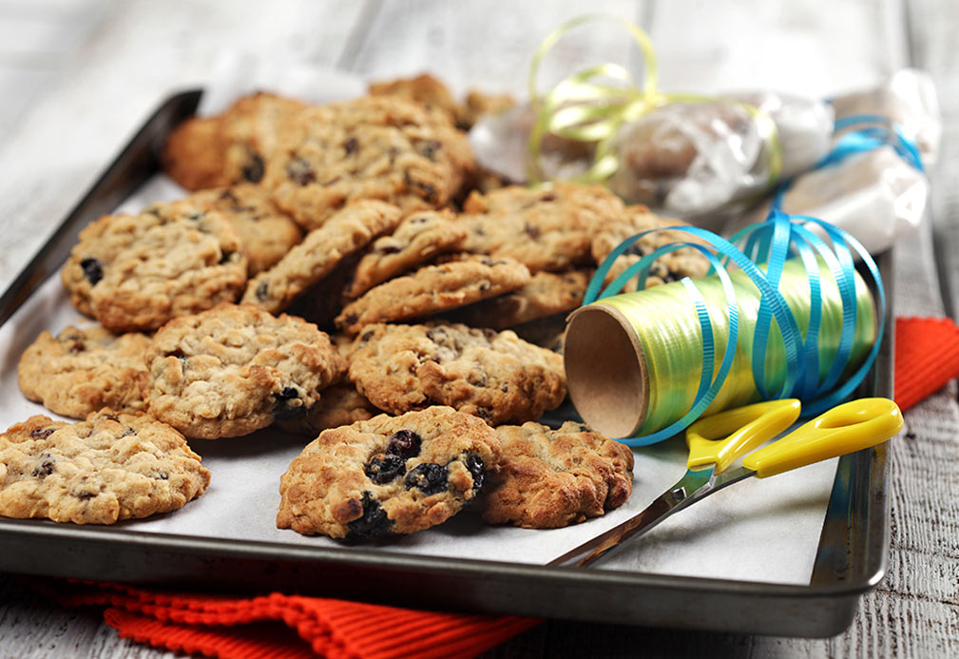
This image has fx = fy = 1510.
I'd like the real length of the clear plastic wrapper at (x=677, y=149), please. [inches] Roughly is fine. Don't use digits.
=> Six inches.
What is the longest measurement of the spool of ribbon at (x=731, y=320), in inches? Roughly is fine. Don't use digits.
=> Five inches.
How far away does the spool of ribbon at (x=731, y=320) sit from the point where this was shot, in inches? Roughly is fine. Don't use digits.
=> Twenty-one inches.
